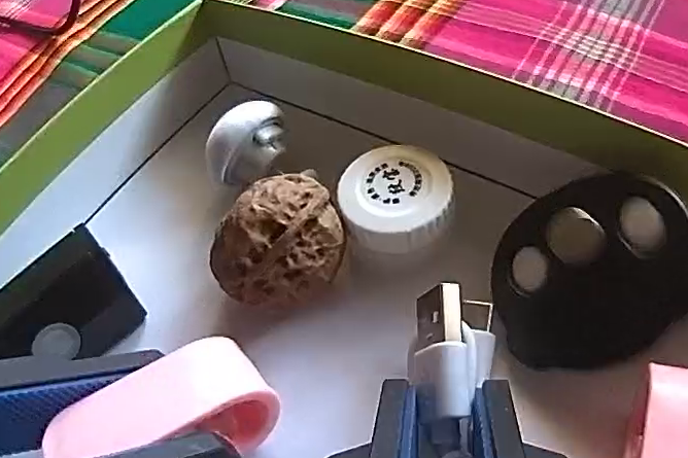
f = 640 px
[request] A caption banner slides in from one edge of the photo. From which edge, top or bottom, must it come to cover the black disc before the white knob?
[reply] Bottom.
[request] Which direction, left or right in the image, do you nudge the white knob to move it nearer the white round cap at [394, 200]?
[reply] Right.
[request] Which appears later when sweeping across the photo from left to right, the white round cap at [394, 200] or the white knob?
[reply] The white round cap.
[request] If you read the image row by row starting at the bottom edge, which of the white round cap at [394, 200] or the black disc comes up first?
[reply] The black disc.
